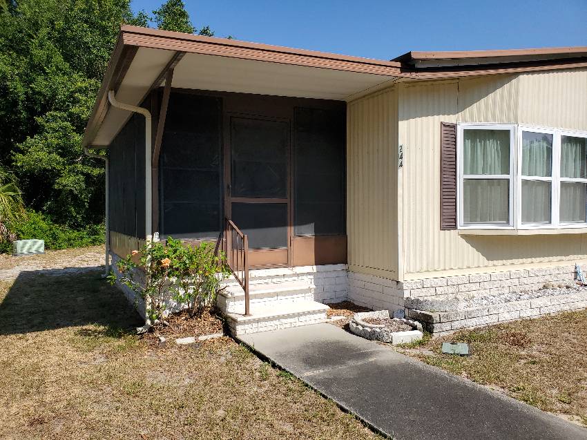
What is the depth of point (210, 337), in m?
4.60
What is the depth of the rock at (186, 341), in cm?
445.2
